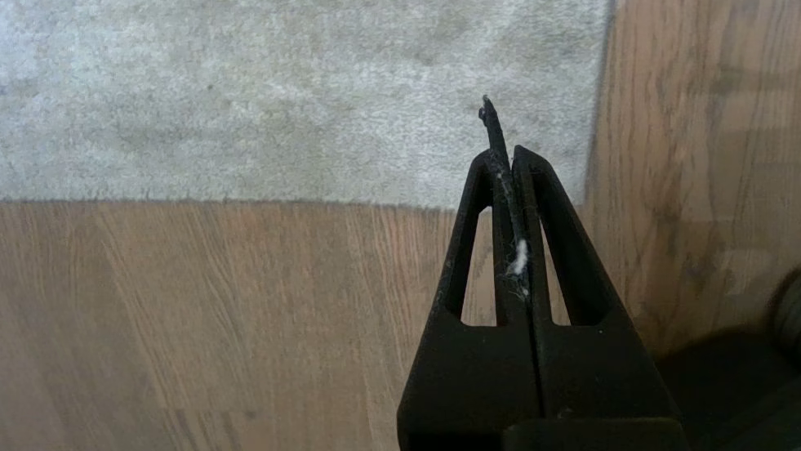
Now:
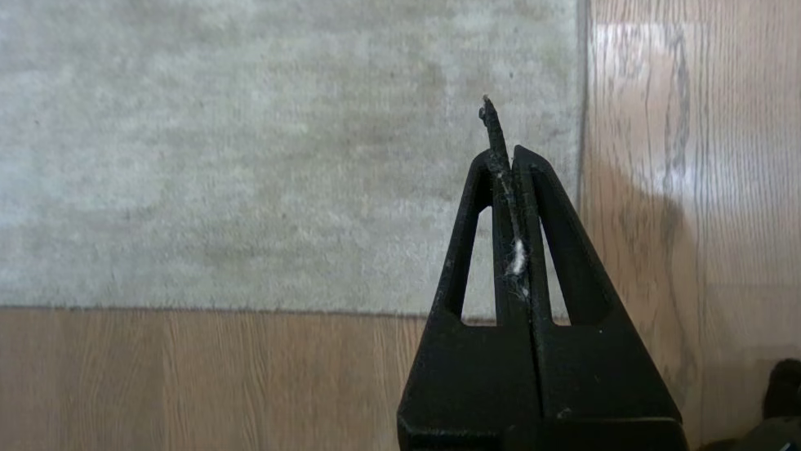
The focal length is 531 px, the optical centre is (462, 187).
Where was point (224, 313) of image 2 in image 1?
[162, 203]
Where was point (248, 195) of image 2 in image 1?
[156, 60]
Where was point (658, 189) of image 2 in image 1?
[714, 46]
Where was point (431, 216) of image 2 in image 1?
[406, 84]
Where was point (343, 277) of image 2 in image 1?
[299, 162]
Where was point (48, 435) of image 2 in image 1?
[6, 324]
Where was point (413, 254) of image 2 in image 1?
[386, 134]
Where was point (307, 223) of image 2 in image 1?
[242, 96]
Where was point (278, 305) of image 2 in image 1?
[225, 196]
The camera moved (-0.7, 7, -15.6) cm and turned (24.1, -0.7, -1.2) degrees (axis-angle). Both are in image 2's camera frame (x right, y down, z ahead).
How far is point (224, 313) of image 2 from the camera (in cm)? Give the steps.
In image 1: (162, 203)
Lens distortion: small
With the camera's turn undone = (162, 203) rotated by (-24.1, 0.7, 1.2) degrees = (136, 436)
Shift in y = 436 − 313 = 123 px
Pixels from centre = 436 − 187 = 249 px
Depth = (focal length × move down − pixels from centre × move ahead) / shift = (531 × 7 − 249 × (-15.6)) / 123 = (3717 − (-3884.4)) / 123 = 7601.4 / 123 = 61.8 cm
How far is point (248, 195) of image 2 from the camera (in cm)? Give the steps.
In image 1: (156, 60)
Lens distortion: small
With the camera's turn undone = (156, 60) rotated by (-24.1, 0.7, 1.2) degrees = (169, 281)
Shift in y = 281 − 195 = 86 px
Pixels from centre = 281 − 187 = 94 px
Depth = (focal length × move down − pixels from centre × move ahead) / shift = (531 × 7 − 94 × (-15.6)) / 86 = (3717 − (-1466.4)) / 86 = 5183.4 / 86 = 60.3 cm
